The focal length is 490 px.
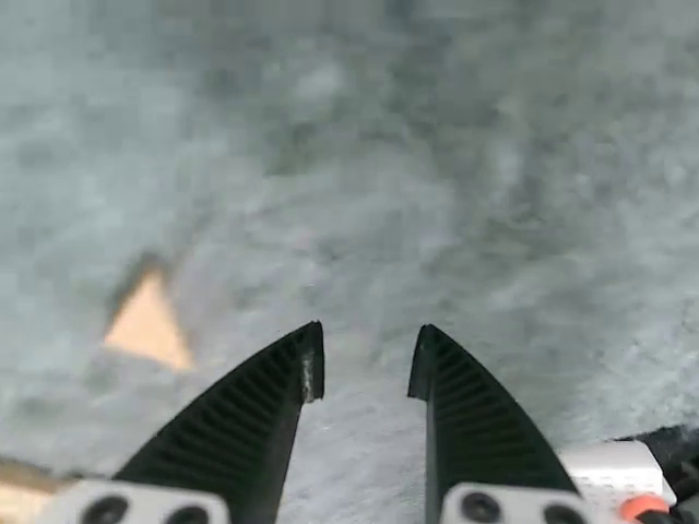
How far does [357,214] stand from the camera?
0.154m

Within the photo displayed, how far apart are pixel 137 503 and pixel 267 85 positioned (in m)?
0.099

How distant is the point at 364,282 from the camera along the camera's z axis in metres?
0.171

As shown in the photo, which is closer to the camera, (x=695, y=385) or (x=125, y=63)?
(x=125, y=63)

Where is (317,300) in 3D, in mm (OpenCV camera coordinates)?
(-9, 16, 175)

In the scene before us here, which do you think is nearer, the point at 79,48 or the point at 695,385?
the point at 79,48

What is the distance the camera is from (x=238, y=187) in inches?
5.78

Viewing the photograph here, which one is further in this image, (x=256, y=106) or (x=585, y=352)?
(x=585, y=352)

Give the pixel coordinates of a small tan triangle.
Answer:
(147,322)

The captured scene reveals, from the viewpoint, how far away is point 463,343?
192mm

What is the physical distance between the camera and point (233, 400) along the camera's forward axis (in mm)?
101

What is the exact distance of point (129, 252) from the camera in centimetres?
16.0

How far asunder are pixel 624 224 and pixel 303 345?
0.378ft

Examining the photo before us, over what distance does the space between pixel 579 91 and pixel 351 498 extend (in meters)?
0.222

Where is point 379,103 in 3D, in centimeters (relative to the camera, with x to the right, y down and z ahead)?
(1.0, -4.1, 13.4)

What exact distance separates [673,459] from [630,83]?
8.22 inches

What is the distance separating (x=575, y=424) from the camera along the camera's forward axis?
230 mm

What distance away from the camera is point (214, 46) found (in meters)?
0.124
